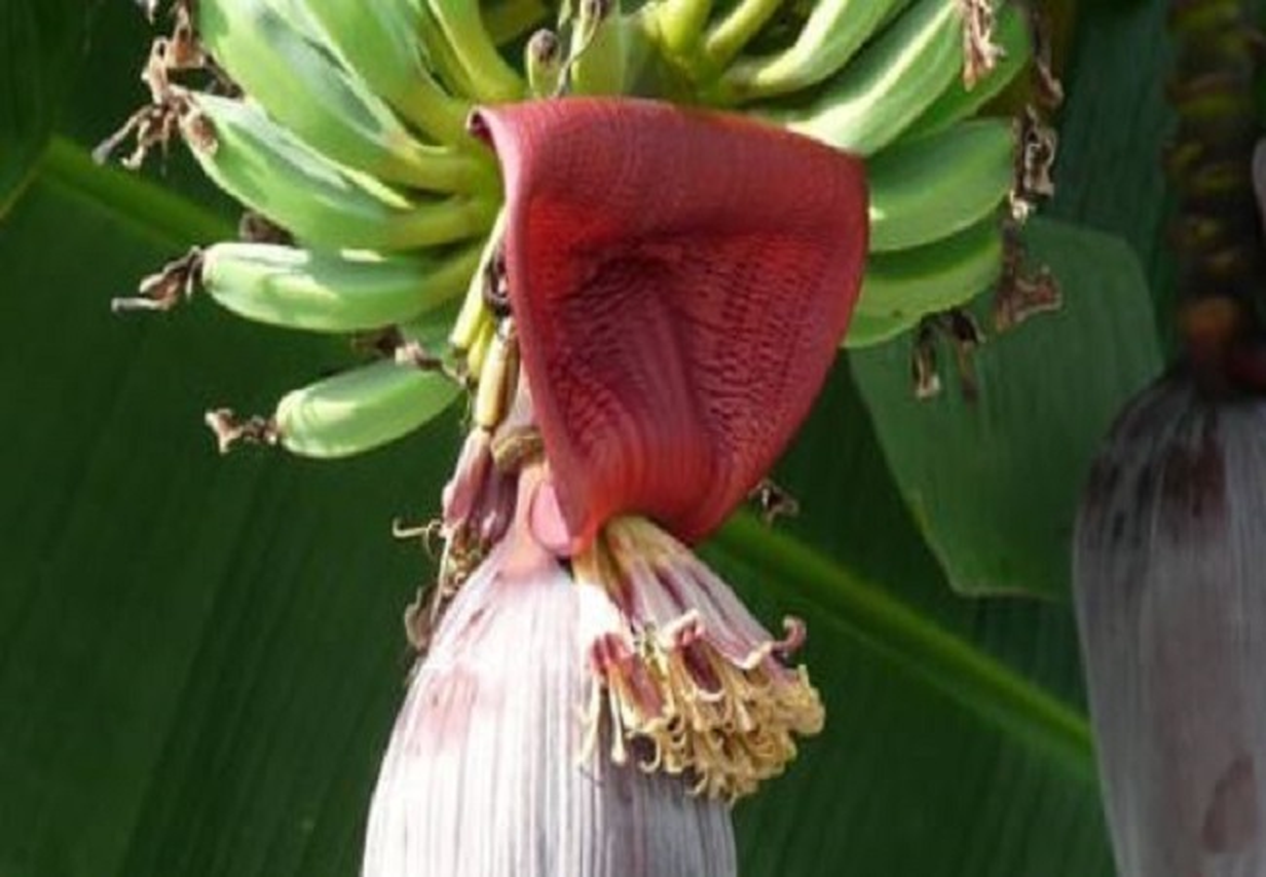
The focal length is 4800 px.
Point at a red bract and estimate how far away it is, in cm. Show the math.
Position in the image: (670, 299)
Opposite edges: (670, 108), (674, 533)
Size in the image = sqrt((674 - 670)^2 + (533 - 108)^2) = 425 px
Actual size: about 14.9 cm
Depth = focal length * actual size / size in the image = 4800 * 14.9 / 425 = 168.3 cm
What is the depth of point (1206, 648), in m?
1.881
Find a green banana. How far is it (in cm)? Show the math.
Position in the image: (314, 184)
Opposite edges: (182, 129), (478, 234)
Size in the image = sqrt((478 - 182)^2 + (234 - 129)^2) = 314 px
Actual size: about 11.5 cm
Depth = focal length * actual size / size in the image = 4800 * 11.5 / 314 = 175.8 cm
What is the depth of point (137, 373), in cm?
227.7
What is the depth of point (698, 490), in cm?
168.6
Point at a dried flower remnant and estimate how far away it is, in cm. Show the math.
Position in the image: (688, 667)
Opposite edges: (595, 542), (770, 776)
Size in the image = sqrt((770 - 595)^2 + (776 - 542)^2) = 292 px
Actual size: about 9.9 cm
Depth = focal length * actual size / size in the image = 4800 * 9.9 / 292 = 162.7 cm
